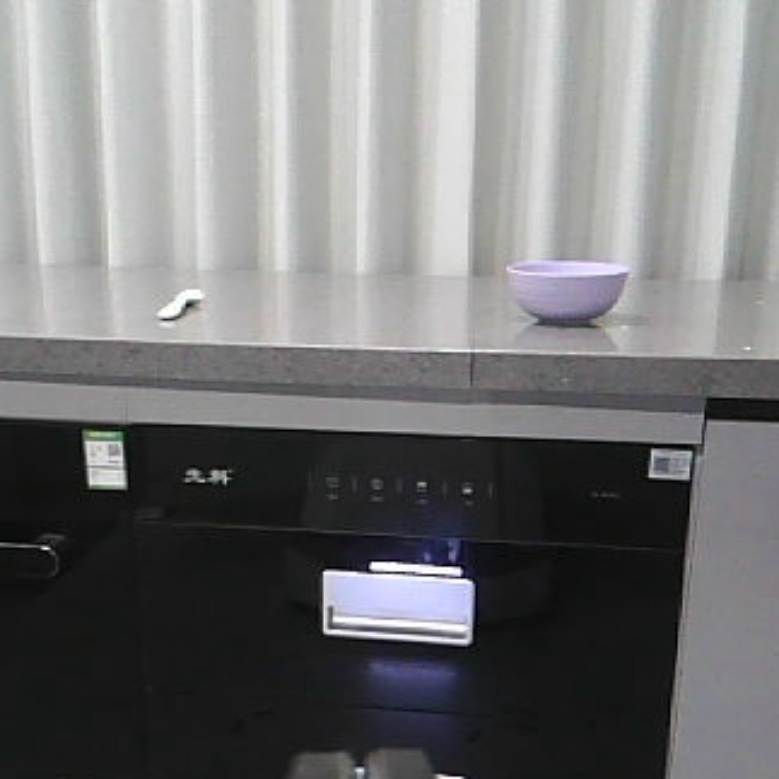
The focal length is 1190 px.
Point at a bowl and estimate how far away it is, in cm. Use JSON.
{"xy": [560, 290], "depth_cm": 126.3}
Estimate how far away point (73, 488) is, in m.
1.290
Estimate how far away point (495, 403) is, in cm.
117.9
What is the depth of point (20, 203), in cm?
189.6
